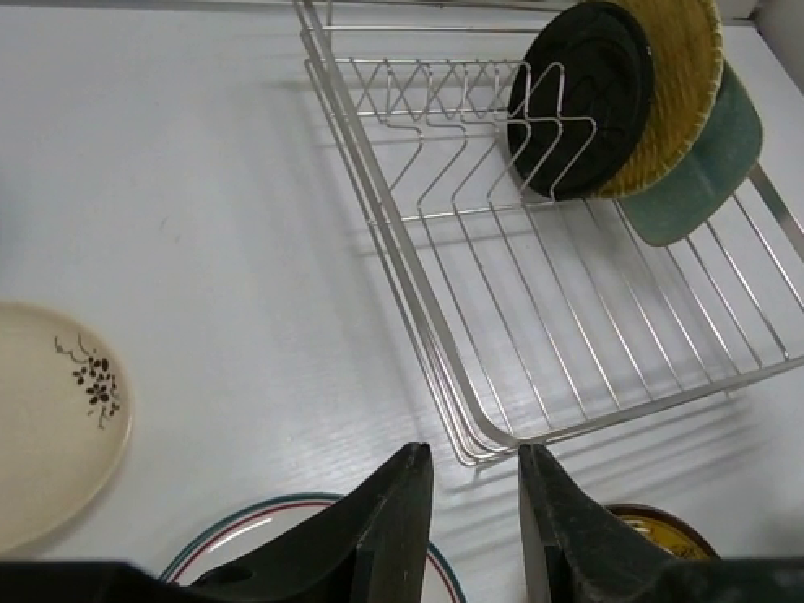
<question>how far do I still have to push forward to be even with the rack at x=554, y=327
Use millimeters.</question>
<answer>269</answer>
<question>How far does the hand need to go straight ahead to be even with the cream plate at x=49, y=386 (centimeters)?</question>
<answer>15</answer>
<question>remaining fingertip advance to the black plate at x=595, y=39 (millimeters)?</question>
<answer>424</answer>
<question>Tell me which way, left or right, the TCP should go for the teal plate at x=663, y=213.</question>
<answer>right</answer>
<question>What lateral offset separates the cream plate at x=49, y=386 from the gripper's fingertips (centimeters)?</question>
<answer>left 25</answer>
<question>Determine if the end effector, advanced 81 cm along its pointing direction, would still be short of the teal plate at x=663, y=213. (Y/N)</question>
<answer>N</answer>
